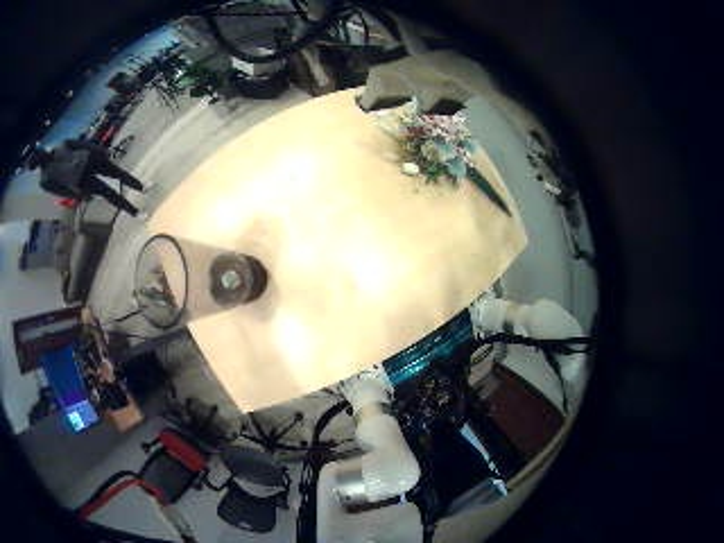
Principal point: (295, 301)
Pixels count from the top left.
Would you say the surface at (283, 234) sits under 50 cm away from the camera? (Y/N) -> Y
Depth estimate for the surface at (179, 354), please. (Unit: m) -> 1.431 m
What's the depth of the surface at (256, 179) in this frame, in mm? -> 378 mm
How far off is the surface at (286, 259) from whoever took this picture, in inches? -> 15.5 in
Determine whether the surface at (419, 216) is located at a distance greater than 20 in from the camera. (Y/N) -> N
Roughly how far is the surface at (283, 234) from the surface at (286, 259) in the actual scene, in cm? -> 6.1 cm
